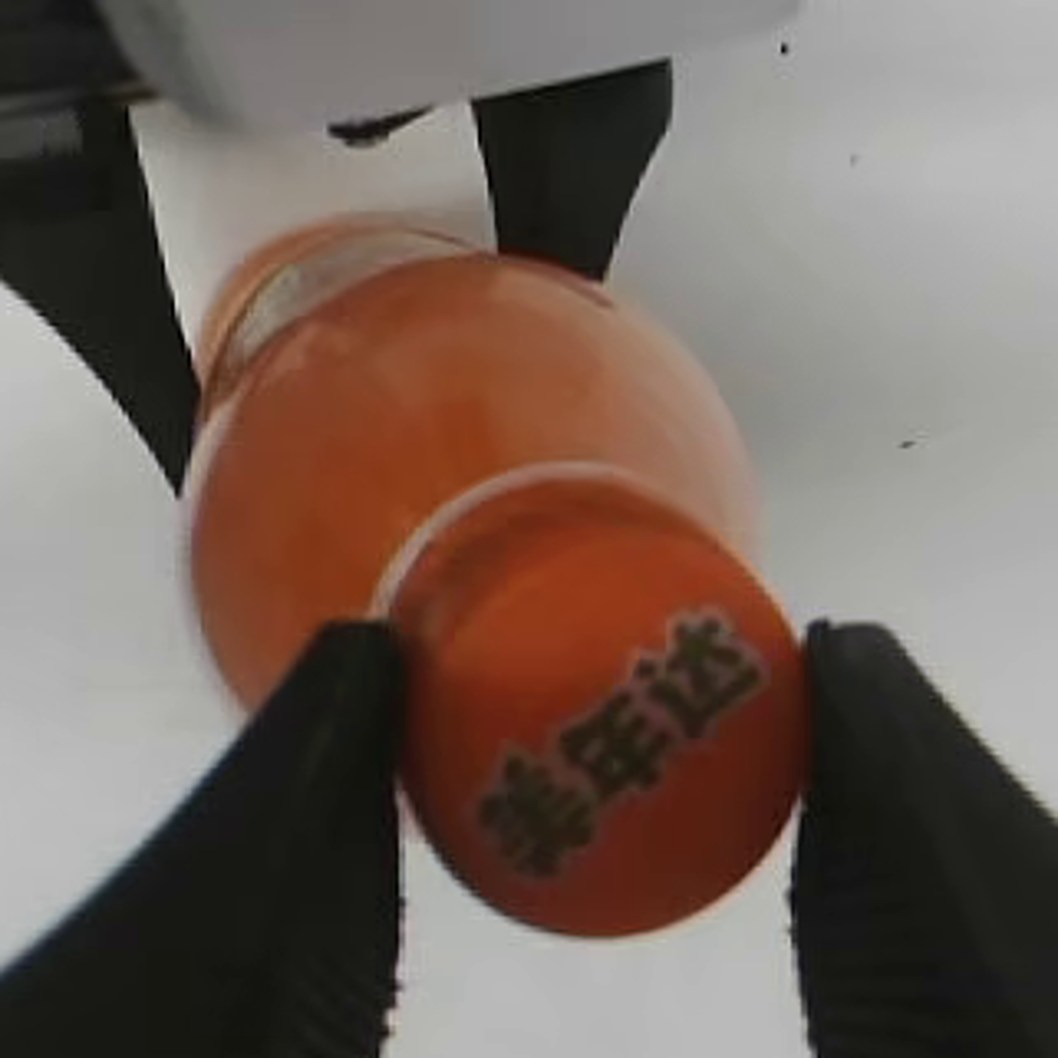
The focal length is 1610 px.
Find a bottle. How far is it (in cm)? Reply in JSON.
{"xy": [456, 443], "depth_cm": 14.2}
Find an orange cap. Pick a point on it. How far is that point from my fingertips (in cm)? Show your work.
Where the fingertips would meet: at (604, 752), depth ≈ 12.1 cm
Orange cap: at (608, 723), depth ≈ 11.2 cm
Forward = object depth - fingertip depth = 11.2 - 12.1 = -0.9 cm
Right of the fingertips ≈ 0.0 cm
Down from the fingertips ≈ -0.4 cm
Straight-line distance = √(forward² + right² + down²) = √((-0.9)² + 0.0² + (-0.4)²) = 1.0 cm
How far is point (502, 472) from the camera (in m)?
0.135
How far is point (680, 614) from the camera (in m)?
0.114
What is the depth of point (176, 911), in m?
0.081
